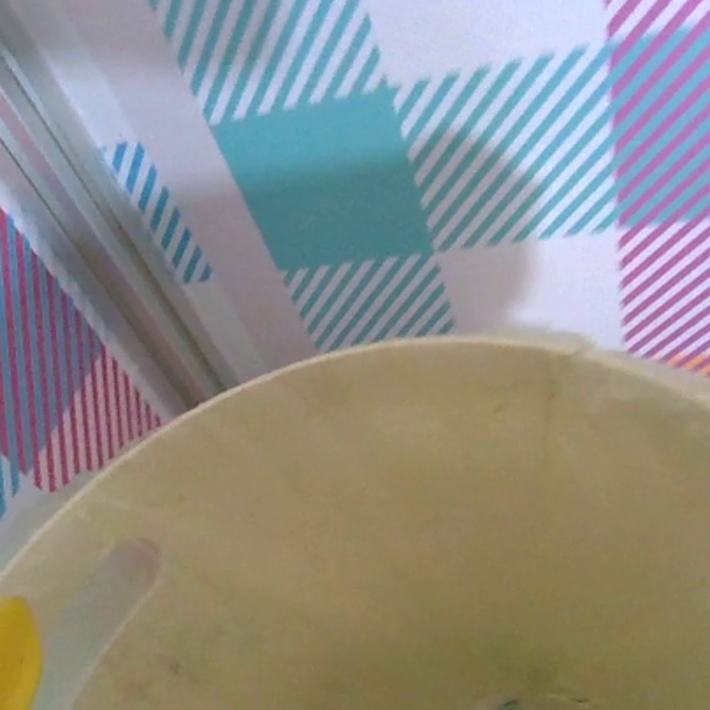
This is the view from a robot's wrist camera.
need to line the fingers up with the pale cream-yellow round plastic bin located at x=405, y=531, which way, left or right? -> right
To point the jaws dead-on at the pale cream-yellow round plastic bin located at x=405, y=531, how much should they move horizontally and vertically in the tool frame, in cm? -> right 1.2 cm, then down 11.9 cm
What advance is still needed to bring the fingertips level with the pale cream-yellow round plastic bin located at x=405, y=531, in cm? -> 16.8 cm
